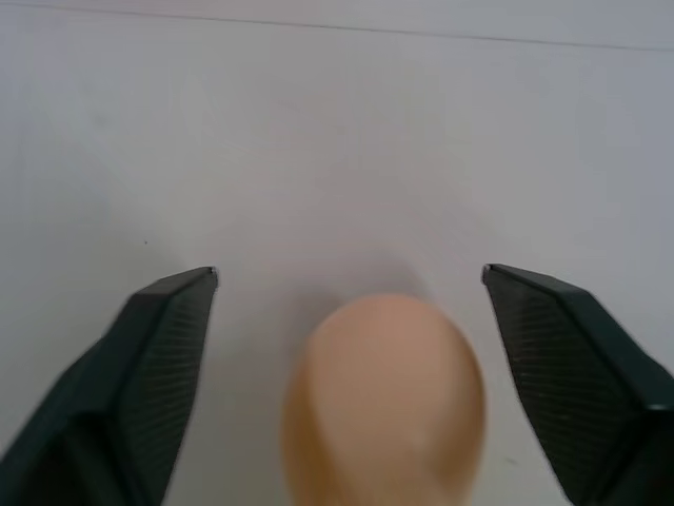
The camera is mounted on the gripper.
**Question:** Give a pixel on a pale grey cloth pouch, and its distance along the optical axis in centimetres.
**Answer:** Can't see any pale grey cloth pouch.

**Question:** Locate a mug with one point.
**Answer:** Not in this picture.

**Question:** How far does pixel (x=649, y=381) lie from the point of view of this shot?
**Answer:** About 5.7 centimetres.

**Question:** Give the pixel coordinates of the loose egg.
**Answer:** (x=384, y=400)

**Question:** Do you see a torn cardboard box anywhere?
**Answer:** No.

